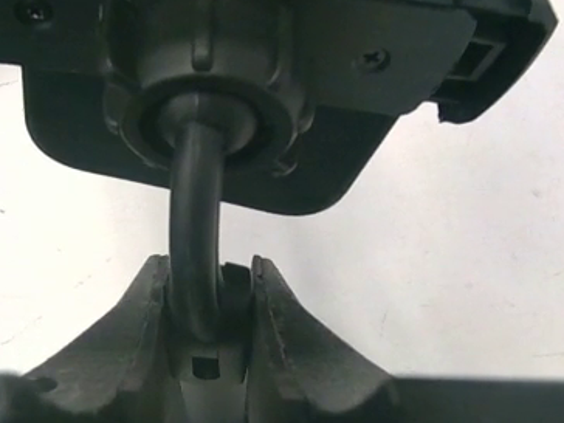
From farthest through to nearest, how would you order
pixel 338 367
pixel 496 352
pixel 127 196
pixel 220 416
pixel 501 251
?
pixel 127 196 → pixel 501 251 → pixel 496 352 → pixel 220 416 → pixel 338 367

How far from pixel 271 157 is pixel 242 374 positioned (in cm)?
4.8

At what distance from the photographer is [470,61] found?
0.386 feet

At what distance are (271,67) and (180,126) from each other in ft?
0.06

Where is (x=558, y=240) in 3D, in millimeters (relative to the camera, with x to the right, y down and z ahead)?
(126, 13, 292)

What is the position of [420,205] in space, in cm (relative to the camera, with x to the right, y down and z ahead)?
(6.7, -0.3, 30.3)

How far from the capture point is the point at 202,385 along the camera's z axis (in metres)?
0.13

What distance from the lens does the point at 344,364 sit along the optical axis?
85mm

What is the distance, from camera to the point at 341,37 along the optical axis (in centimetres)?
10.0

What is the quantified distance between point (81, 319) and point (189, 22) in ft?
0.73

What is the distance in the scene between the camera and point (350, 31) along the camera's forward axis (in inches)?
3.88

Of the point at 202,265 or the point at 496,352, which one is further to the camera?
the point at 496,352

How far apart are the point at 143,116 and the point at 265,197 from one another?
54 millimetres

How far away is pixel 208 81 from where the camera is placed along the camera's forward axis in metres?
0.09

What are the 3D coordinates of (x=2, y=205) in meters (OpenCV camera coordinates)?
(-0.151, -0.003, 0.312)

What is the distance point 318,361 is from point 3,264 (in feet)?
0.84

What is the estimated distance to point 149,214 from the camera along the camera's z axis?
306 millimetres

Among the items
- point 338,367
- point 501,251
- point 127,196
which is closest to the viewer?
point 338,367

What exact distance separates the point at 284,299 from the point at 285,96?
3.9 cm

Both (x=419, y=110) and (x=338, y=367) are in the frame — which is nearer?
(x=338, y=367)

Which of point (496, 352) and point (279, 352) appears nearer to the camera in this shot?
point (279, 352)

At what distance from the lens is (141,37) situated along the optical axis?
91mm

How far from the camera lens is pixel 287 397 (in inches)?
2.72
